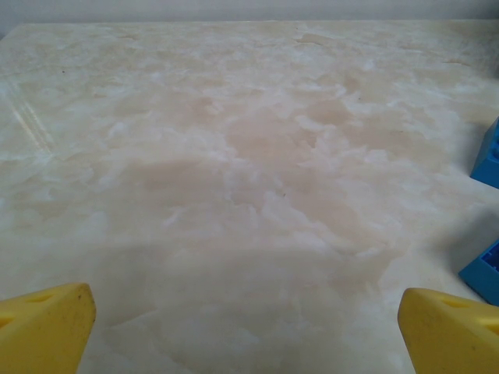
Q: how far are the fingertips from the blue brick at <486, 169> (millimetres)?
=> approximately 204 millimetres
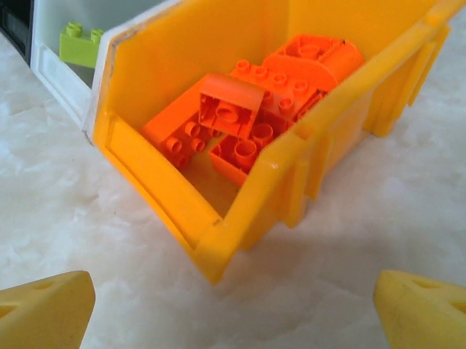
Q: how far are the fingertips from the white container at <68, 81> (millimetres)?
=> approximately 188 millimetres
